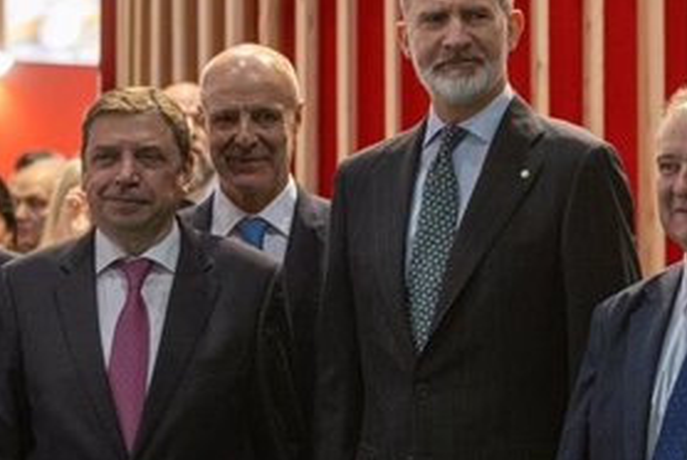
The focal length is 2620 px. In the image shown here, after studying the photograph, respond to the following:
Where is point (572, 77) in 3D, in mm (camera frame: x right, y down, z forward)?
(596, -397, 6814)

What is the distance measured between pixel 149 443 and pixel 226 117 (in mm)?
911

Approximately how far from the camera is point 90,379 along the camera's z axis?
4.83 meters

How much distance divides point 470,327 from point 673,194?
47 cm

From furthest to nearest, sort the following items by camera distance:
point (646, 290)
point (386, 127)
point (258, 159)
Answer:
point (386, 127) → point (258, 159) → point (646, 290)

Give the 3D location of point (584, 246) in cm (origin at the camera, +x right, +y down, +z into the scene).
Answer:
(42, 3, 461)

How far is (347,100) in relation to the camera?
7029 mm

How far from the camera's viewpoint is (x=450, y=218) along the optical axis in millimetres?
4686

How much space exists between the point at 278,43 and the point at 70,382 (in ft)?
8.37

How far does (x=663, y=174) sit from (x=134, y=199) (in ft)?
3.43

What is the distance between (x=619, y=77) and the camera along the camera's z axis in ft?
22.2

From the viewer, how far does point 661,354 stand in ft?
14.4

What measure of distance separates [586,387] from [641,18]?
7.98 feet

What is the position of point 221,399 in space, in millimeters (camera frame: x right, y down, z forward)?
(-224, 311, 4842)

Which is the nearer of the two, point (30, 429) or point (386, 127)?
point (30, 429)

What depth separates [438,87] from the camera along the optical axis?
4.69 meters

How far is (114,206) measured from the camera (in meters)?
4.88

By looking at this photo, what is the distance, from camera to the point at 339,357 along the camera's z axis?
4779 millimetres

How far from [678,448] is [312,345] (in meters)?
1.05

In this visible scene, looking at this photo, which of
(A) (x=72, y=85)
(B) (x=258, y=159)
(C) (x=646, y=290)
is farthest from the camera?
(A) (x=72, y=85)

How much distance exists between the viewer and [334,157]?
23.4ft

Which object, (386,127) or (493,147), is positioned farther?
(386,127)

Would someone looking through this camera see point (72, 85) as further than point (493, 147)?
Yes
